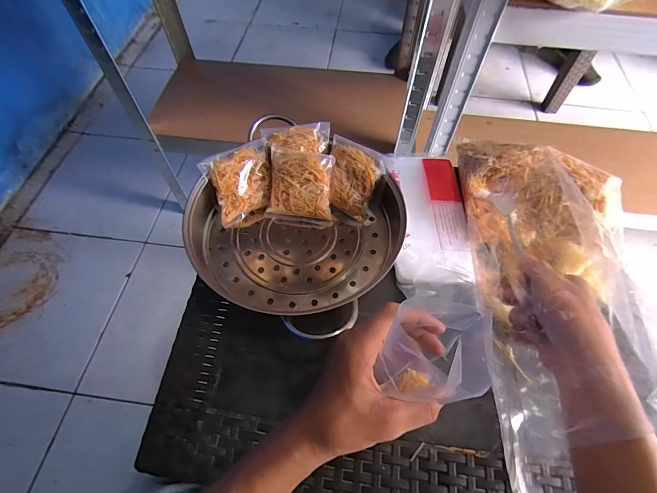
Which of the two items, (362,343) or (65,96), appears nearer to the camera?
(362,343)

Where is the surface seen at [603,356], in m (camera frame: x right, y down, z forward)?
(0.205, 0.082, 0.257)

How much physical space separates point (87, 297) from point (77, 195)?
1.145 feet

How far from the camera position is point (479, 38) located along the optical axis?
51.8 centimetres

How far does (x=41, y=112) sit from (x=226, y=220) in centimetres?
106.0

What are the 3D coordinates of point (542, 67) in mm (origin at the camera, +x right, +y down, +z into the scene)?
(887, -744, 1432)

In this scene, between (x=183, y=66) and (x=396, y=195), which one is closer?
(x=396, y=195)

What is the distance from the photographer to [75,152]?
1136 millimetres

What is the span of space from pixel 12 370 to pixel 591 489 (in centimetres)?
111.7

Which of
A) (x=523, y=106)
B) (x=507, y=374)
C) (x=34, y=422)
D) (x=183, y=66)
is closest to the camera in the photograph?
(x=507, y=374)

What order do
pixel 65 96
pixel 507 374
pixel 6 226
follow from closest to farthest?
1. pixel 507 374
2. pixel 6 226
3. pixel 65 96

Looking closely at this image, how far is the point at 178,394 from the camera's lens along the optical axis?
36.0cm

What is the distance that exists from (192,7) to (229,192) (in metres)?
1.74

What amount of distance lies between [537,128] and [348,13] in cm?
115.6

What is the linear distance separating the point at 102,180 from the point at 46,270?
0.34 metres

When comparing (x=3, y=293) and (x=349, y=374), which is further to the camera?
(x=3, y=293)

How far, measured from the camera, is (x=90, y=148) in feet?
3.79

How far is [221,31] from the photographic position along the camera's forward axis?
1.55 meters

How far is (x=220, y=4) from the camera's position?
1.71 metres

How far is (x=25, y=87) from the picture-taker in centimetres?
103.4

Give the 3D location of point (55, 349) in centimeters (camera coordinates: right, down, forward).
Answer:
(-69.4, 26.2, 87.4)

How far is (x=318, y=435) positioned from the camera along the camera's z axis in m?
0.25

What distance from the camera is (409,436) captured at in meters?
0.35
